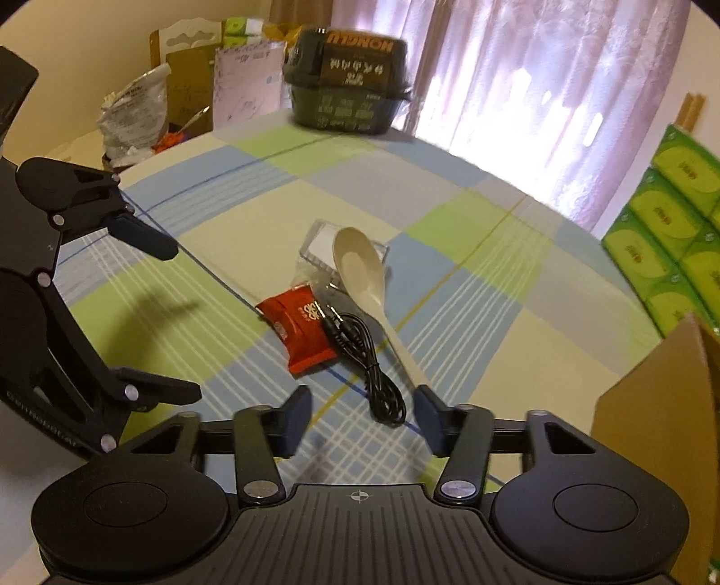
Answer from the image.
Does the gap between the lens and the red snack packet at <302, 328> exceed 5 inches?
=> Yes
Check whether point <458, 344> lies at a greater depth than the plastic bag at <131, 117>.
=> No
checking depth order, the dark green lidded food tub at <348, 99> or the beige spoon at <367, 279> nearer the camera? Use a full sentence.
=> Between the dark green lidded food tub at <348, 99> and the beige spoon at <367, 279>, the one more in the foreground is the beige spoon.
